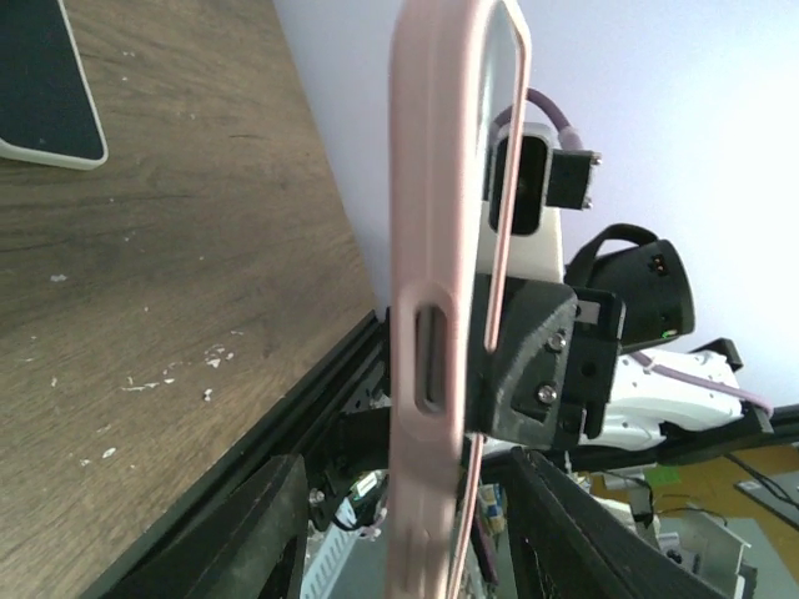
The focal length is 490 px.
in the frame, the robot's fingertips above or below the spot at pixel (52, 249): below
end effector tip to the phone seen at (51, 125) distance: 316 mm
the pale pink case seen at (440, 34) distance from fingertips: 77 mm
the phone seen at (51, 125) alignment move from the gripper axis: 209 mm to the left and 47 mm up
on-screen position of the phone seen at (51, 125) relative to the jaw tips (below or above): above
